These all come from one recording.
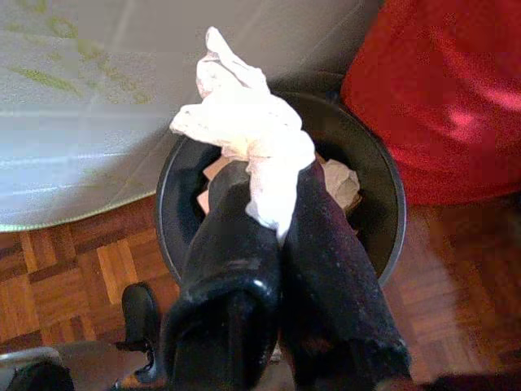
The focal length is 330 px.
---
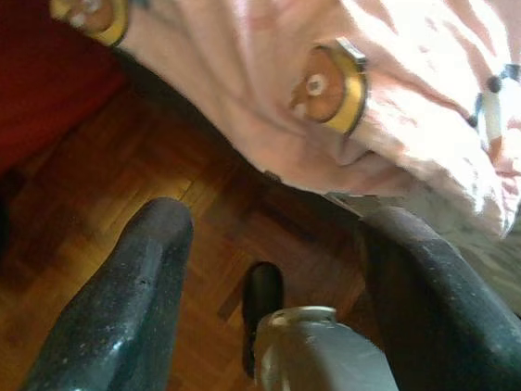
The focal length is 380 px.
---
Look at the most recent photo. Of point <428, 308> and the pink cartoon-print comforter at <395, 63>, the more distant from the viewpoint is the pink cartoon-print comforter at <395, 63>.
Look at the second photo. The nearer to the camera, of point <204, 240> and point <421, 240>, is point <421, 240>.
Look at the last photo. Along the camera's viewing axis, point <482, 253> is 39.0 centimeters out.
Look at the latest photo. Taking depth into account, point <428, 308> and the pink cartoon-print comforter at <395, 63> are 18.7 centimeters apart.
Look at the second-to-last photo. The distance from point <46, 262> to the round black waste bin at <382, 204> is 71.8 centimeters.
